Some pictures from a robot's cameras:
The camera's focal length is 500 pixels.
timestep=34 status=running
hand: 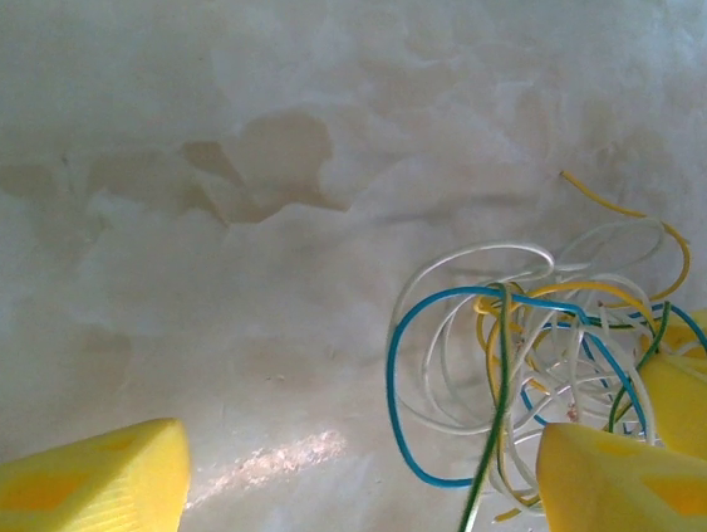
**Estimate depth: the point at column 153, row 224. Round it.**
That's 11 centimetres.

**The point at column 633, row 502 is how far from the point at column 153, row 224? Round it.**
Roughly 10 centimetres.

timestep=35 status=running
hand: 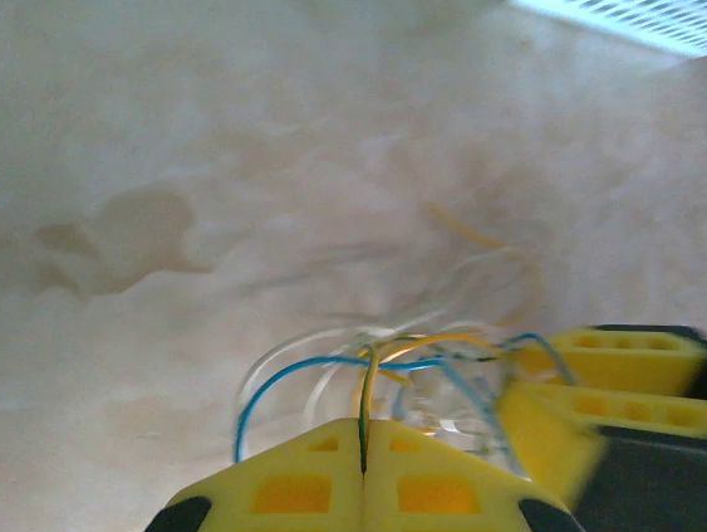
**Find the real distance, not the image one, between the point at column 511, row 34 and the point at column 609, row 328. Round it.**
15 centimetres or so.

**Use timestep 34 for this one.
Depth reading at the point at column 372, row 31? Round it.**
Maybe 14 centimetres.

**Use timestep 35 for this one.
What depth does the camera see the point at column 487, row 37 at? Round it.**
Around 23 centimetres.

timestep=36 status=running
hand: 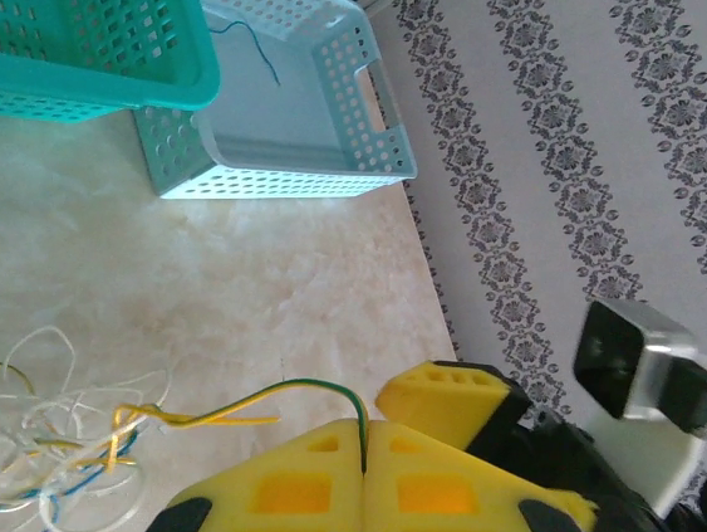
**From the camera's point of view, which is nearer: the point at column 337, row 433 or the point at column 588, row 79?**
The nearer one is the point at column 337, row 433.

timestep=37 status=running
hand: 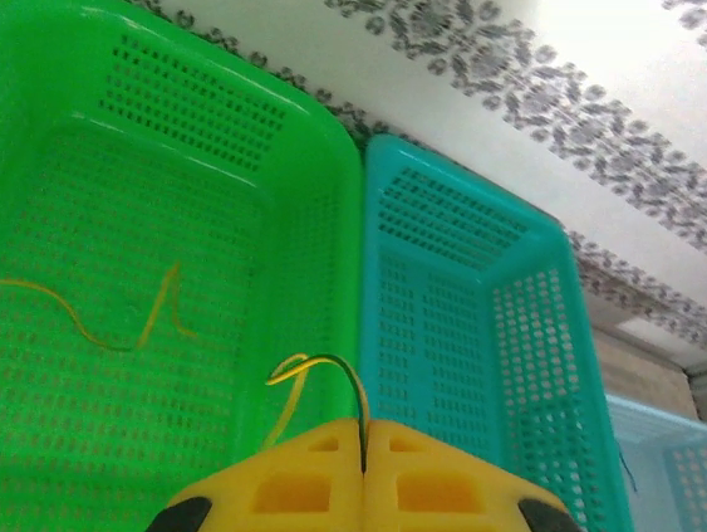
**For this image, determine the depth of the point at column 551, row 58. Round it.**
It's about 37 centimetres away.

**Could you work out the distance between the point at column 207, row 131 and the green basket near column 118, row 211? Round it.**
I'd say 10 centimetres.

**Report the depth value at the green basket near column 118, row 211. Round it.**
Maybe 37 centimetres.

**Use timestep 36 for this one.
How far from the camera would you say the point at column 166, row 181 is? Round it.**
It's 36 centimetres away.

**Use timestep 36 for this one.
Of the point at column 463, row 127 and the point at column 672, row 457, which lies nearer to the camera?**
The point at column 672, row 457 is closer.

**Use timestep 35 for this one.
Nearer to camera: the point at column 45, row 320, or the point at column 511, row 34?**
The nearer one is the point at column 45, row 320.

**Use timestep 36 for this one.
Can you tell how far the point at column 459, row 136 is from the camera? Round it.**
Somewhere near 73 centimetres.

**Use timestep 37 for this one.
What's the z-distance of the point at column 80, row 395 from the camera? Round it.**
The point at column 80, row 395 sits about 31 centimetres away.

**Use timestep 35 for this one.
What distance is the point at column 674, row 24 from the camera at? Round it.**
Roughly 30 centimetres from the viewpoint.

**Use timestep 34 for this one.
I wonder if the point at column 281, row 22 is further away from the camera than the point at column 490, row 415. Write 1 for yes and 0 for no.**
0

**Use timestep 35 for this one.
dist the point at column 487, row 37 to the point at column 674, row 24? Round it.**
About 15 centimetres.

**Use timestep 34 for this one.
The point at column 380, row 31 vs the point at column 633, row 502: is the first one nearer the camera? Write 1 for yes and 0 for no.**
0

